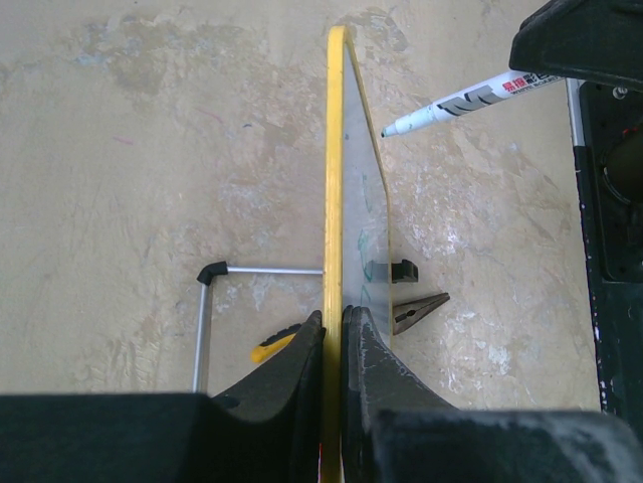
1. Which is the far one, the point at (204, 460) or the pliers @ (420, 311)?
pliers @ (420, 311)
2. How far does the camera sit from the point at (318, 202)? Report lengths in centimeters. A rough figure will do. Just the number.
37
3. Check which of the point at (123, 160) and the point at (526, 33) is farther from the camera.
point at (123, 160)
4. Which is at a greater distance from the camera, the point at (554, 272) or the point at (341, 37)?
point at (554, 272)
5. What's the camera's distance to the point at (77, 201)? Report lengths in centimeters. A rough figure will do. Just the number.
36
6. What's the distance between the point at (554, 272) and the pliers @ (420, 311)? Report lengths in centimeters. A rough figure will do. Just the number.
13
